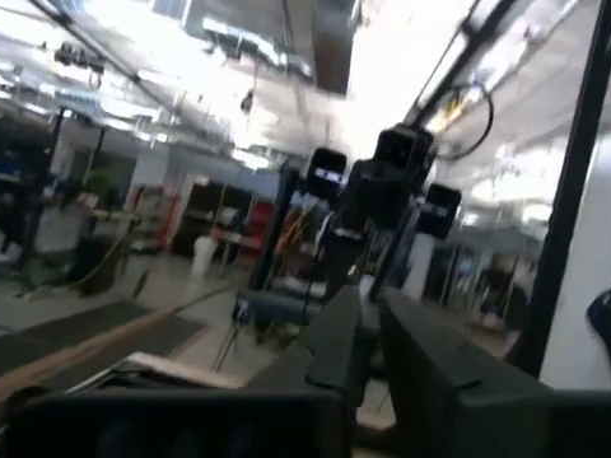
In camera coordinates, the spot at x=166, y=136 has a depth of 5.07 m.
Of the spot at x=19, y=307 and the spot at x=183, y=219, the more distant from the viewpoint is the spot at x=183, y=219.
From where the picture was taken, the spot at x=197, y=336 is about 3.37 m away.
The scene depth at the spot at x=32, y=54 is 4.62 m.
The camera is separated from the spot at x=260, y=171 by 5.16 m.
Measured from the camera, the spot at x=418, y=70 is 3.43 m away.
